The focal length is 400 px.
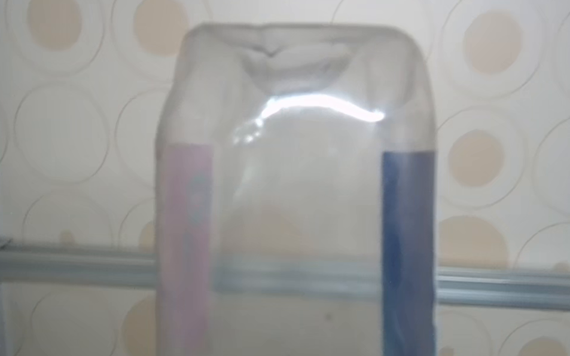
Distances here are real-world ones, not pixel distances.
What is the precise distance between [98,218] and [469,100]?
419 mm

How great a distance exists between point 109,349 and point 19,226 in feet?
0.565

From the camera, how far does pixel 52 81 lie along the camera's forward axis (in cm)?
42.5

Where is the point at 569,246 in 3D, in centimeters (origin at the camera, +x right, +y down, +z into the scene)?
(31.2, 7.0, 43.7)

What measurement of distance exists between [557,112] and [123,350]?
1.801ft

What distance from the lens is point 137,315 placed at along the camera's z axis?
1.612 ft

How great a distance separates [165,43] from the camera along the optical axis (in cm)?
40.9

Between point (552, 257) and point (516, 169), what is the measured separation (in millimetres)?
104

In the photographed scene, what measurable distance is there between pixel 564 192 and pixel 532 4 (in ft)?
0.613

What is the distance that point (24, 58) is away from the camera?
420 mm

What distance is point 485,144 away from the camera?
0.415 metres

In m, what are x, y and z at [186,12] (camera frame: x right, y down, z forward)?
(-0.099, -0.157, 0.400)

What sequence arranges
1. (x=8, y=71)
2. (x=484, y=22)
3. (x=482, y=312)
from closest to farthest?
(x=484, y=22) < (x=8, y=71) < (x=482, y=312)

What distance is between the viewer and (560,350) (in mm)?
475

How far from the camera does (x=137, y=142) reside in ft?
1.431

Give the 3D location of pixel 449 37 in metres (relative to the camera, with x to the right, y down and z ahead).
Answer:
(0.165, -0.132, 0.391)

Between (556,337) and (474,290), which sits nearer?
(474,290)

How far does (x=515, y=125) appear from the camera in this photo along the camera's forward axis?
1.339 ft

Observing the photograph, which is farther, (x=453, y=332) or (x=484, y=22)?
(x=453, y=332)

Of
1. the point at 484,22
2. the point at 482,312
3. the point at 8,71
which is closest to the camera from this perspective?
the point at 484,22

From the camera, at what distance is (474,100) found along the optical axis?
1.326 ft

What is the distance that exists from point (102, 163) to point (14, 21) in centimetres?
16.0
